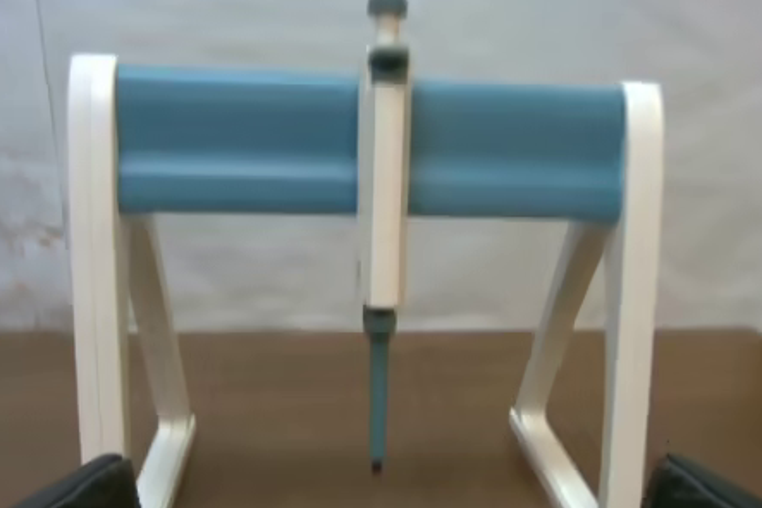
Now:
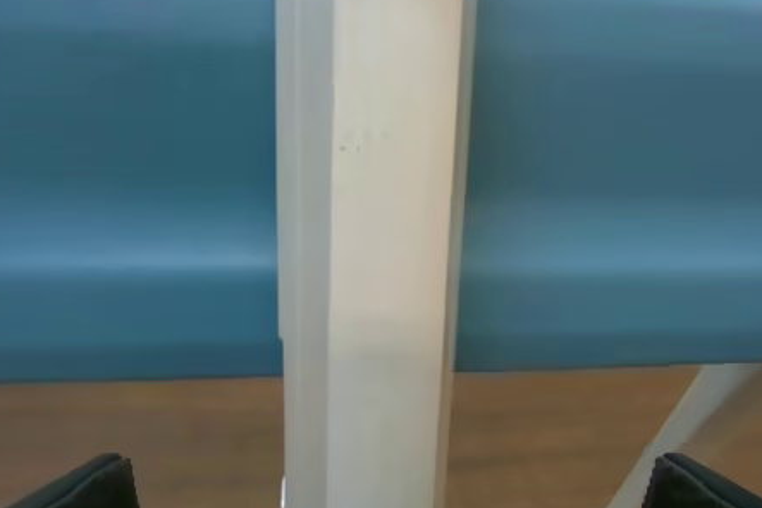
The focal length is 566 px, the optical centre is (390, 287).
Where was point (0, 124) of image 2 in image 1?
[273, 122]
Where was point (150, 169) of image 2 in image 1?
[320, 138]
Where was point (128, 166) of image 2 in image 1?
[312, 136]
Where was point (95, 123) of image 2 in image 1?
[303, 122]
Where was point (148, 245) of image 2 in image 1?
[317, 164]
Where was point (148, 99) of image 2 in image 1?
[321, 114]
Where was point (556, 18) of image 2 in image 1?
[459, 87]
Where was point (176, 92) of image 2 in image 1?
[330, 112]
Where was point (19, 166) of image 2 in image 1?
[277, 136]
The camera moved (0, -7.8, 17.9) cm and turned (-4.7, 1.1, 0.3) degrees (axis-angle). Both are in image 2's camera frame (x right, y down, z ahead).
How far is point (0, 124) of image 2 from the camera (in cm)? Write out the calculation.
Same point in image 1: (273, 122)
Lens distortion: small
Corrected for the turn = (273, 122) rotated by (4.7, -1.1, -0.3) degrees = (257, 70)
Disparity in x = 257 - 0 = 257 px
Pixels from centre = 257 - 390 = -133 px
Depth = (focal length × move right - pixels from centre × move ahead) / disparity = (566 × 0 - (-133) × 17.9) / 257 = (0 - (-2380.7)) / 257 = 2380.7 / 257 = 9.3 cm
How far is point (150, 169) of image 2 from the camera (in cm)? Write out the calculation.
Same point in image 1: (320, 138)
Lens distortion: small
Corrected for the turn = (320, 138) rotated by (4.7, -1.1, -0.3) degrees = (306, 87)
Disparity in x = 306 - 150 = 156 px
Pixels from centre = 306 - 390 = -84 px
Depth = (focal length × move right - pixels from centre × move ahead) / disparity = (566 × 0 - (-84) × 17.9) / 156 = (0 - (-1503.6)) / 156 = 1503.6 / 156 = 9.6 cm
